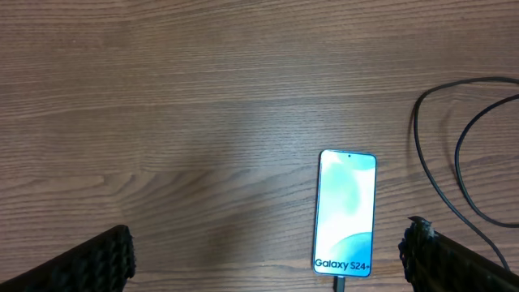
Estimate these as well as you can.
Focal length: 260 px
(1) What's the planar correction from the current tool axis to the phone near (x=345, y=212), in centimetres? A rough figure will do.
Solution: It's 11 cm right and 15 cm down.
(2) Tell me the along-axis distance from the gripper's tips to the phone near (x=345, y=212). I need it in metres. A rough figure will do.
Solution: It's 0.20 m.
